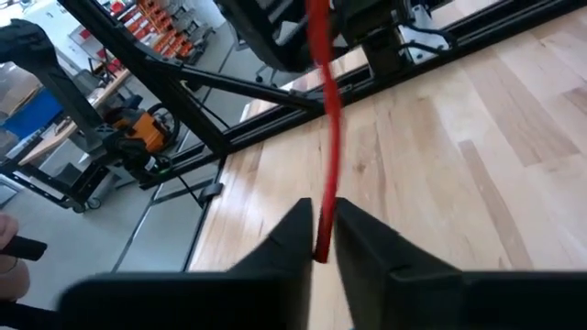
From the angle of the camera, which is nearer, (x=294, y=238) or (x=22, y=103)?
(x=294, y=238)

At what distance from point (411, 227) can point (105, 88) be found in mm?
3460

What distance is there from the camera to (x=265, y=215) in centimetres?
43.9

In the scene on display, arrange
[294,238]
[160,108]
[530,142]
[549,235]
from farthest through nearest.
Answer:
[160,108], [530,142], [549,235], [294,238]

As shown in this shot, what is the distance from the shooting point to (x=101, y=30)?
0.455m

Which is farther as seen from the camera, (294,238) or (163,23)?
(163,23)

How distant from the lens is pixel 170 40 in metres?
4.587

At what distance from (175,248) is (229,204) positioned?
1647 mm

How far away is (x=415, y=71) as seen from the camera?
457 millimetres

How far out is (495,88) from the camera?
36.2cm

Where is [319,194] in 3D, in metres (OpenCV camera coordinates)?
(0.038, 0.043, 0.408)

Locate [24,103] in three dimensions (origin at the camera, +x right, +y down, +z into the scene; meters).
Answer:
(-2.704, -0.607, 2.973)

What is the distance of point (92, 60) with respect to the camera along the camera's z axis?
3.672m

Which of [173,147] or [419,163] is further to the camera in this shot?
[173,147]

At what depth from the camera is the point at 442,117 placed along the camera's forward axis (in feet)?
1.243

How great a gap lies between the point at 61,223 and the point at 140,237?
1.959m

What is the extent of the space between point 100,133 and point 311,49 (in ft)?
2.230

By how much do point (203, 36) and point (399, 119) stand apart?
17.751ft

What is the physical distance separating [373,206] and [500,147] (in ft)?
0.479

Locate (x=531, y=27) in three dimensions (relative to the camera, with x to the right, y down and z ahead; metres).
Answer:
(0.322, -0.182, 0.394)

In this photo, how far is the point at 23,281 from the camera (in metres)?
0.547

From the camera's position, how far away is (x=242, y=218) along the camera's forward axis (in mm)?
464

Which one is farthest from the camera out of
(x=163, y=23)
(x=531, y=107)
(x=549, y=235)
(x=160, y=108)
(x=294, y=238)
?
(x=163, y=23)
